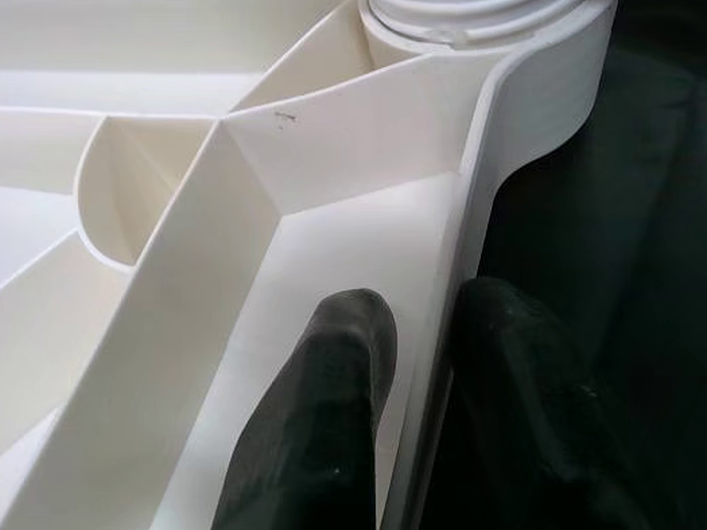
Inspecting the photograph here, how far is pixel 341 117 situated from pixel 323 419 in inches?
2.98

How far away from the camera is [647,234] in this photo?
0.378 feet

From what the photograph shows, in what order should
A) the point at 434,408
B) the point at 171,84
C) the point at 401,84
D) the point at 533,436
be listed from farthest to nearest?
the point at 171,84 > the point at 401,84 > the point at 434,408 > the point at 533,436

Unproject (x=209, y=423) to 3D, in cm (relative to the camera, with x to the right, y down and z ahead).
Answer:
(-3.3, 3.6, 12.8)

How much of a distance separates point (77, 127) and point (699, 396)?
16.1 cm

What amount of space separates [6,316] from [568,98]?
0.13 meters

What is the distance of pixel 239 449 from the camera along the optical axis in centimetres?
6.7

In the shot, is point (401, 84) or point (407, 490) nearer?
point (407, 490)

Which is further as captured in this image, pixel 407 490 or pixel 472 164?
pixel 472 164

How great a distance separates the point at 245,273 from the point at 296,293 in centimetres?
1.6

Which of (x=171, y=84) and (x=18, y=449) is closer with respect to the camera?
(x=18, y=449)

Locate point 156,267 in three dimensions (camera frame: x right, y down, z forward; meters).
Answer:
(-0.041, 0.000, 0.118)

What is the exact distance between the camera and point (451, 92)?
0.362 feet

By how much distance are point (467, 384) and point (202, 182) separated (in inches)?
3.19

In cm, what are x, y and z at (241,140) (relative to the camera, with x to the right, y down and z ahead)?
(-2.8, -3.1, 13.9)

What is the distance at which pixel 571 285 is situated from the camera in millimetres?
114

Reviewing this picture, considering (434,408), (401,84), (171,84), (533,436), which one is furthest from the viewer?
(171,84)

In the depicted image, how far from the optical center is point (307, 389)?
66 millimetres

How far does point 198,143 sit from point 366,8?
2.13 inches

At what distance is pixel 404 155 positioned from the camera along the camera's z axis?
126 millimetres

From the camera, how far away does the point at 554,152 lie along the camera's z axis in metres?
0.13

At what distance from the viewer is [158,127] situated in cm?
14.1

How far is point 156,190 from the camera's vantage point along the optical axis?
15.0 centimetres
